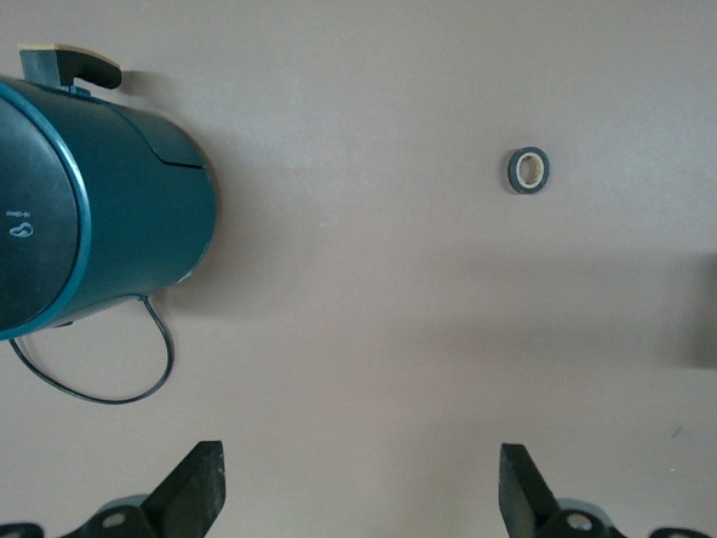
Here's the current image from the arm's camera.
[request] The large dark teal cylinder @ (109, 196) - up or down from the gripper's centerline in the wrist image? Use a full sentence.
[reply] To point right at the large dark teal cylinder @ (109, 196), the image-frame shift for the gripper is up.
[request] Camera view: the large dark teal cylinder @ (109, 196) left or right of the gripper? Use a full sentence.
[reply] With the gripper as reference, the large dark teal cylinder @ (109, 196) sits to the left.
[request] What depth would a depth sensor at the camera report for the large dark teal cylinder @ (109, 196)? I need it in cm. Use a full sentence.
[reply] Relative to the camera, the large dark teal cylinder @ (109, 196) sits at a depth of 38.5 centimeters.
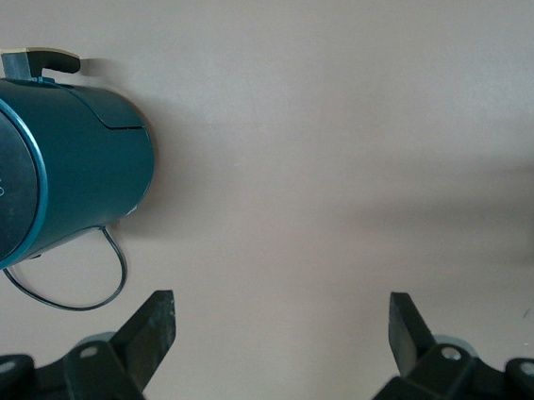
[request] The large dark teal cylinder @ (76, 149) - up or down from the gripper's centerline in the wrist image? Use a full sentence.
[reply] To point right at the large dark teal cylinder @ (76, 149), the image-frame shift for the gripper is up.
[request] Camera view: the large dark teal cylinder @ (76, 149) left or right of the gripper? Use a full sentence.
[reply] With the gripper as reference, the large dark teal cylinder @ (76, 149) sits to the left.
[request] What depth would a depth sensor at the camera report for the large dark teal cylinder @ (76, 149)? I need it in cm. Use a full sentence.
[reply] Relative to the camera, the large dark teal cylinder @ (76, 149) sits at a depth of 42.2 centimeters.
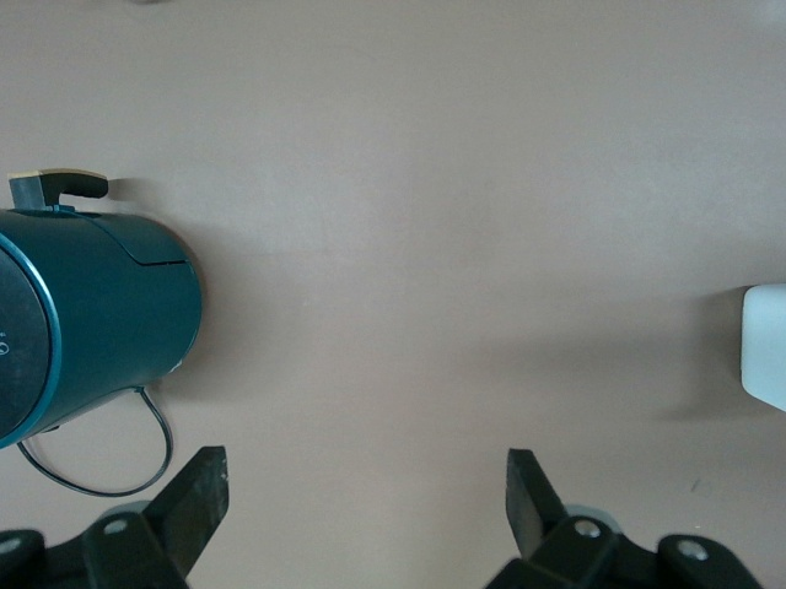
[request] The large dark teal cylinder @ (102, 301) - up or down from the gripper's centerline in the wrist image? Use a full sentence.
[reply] To point right at the large dark teal cylinder @ (102, 301), the image-frame shift for the gripper is up.
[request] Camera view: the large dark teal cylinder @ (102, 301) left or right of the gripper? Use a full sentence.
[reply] With the gripper as reference, the large dark teal cylinder @ (102, 301) sits to the left.
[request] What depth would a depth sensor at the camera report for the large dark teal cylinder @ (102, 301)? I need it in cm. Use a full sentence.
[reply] Relative to the camera, the large dark teal cylinder @ (102, 301) sits at a depth of 44.3 centimeters.
